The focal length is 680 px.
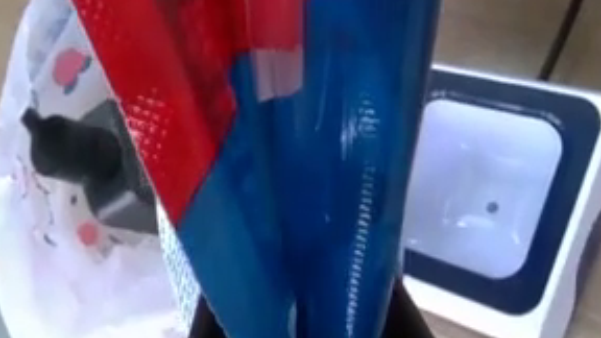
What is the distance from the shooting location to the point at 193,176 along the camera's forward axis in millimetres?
76

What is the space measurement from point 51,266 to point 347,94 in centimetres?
34.8

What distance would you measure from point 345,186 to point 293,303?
0.052 ft

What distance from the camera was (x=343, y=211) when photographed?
83 millimetres

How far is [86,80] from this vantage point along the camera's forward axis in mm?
459

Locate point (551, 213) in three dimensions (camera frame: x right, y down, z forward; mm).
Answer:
(108, 20, 308)

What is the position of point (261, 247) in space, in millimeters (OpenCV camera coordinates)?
(-5, 9, 81)

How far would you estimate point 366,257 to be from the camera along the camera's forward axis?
0.08 meters

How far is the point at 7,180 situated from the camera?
14.93 inches

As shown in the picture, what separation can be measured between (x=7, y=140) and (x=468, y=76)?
0.862 ft

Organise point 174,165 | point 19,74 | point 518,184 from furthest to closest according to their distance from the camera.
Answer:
point 19,74 → point 518,184 → point 174,165

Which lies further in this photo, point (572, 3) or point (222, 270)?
point (572, 3)

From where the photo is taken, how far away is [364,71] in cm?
8.0

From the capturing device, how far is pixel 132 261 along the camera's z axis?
0.39 m

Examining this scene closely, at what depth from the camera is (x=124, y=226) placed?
0.38 metres

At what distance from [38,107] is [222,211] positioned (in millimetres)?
375

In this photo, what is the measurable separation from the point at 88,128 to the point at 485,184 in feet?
0.66

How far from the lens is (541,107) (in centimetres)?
31.6

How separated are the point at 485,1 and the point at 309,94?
32.3 centimetres

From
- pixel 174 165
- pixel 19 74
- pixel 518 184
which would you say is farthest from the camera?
pixel 19 74

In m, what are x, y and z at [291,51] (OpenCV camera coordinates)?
(-0.001, -0.014, 0.082)

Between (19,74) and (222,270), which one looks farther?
(19,74)
